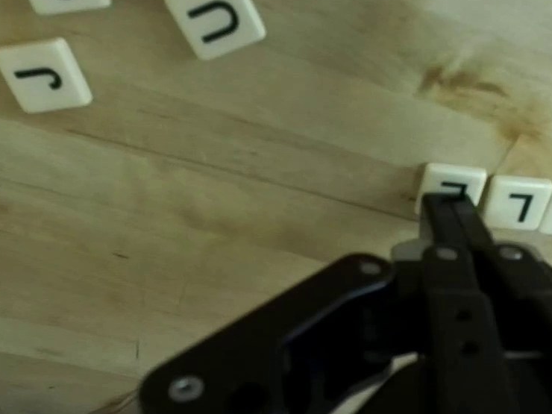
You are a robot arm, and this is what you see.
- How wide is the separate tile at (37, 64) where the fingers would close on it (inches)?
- 0.8 inches.
